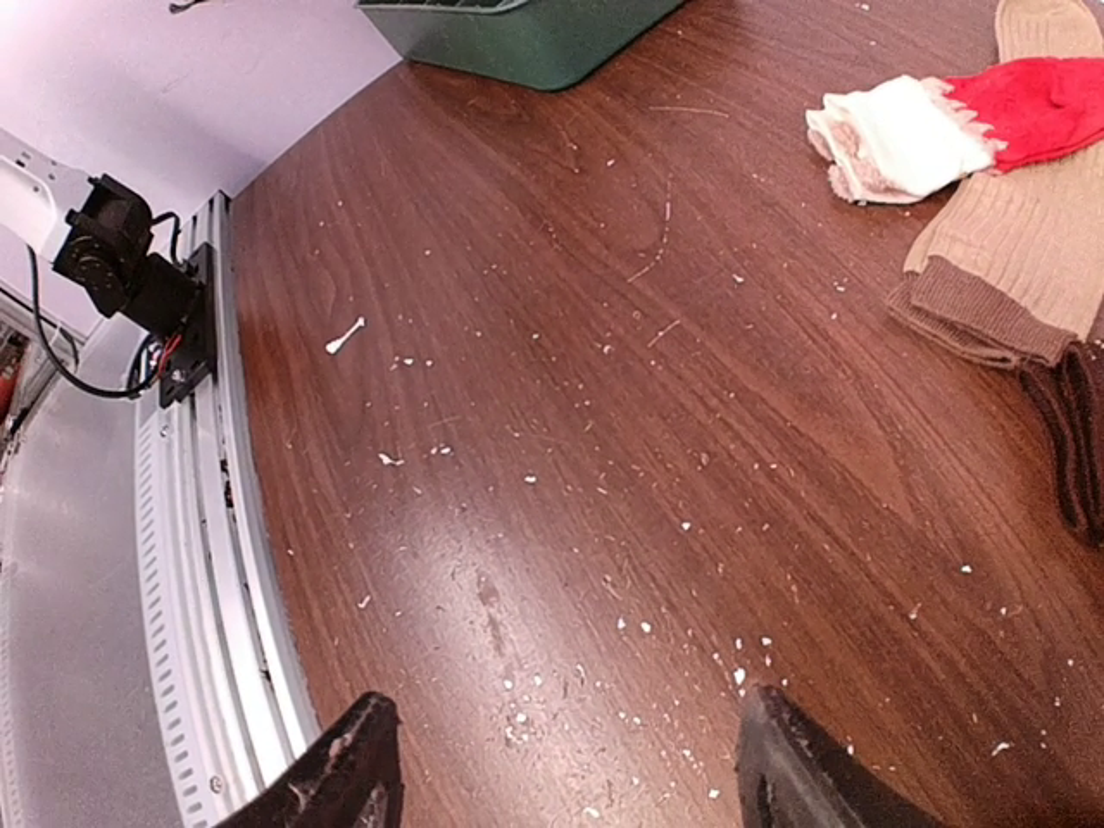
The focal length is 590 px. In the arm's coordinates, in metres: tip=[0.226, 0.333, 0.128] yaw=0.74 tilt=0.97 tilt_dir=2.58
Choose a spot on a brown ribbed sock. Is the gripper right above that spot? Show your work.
Brown ribbed sock: pixel (1003, 285)
Going straight down, the gripper lands at: (691, 710)
Error right in the image ~ 0.156 m
Error up in the image ~ 0.138 m
Image right, in the arm's axes = (cos(yaw), sin(yaw)) = (cos(0.74), sin(0.74)) = (0.738, 0.674)
Image up, in the arm's axes = (-sin(yaw), cos(yaw)) = (-0.674, 0.738)
Move = error right * image right + error up * image up = 0.156 * (0.738, 0.674) + 0.138 * (-0.674, 0.738) = (0.022, 0.207) m
Target = tip + move = (0.226, 0.333) + (0.022, 0.207) = (0.248, 0.540) m
Distance to move = sqrt(0.022**2 + 0.207**2) = 0.208 m
Lined up (within 0.02 m)? 0.208 >= 0.02, so no
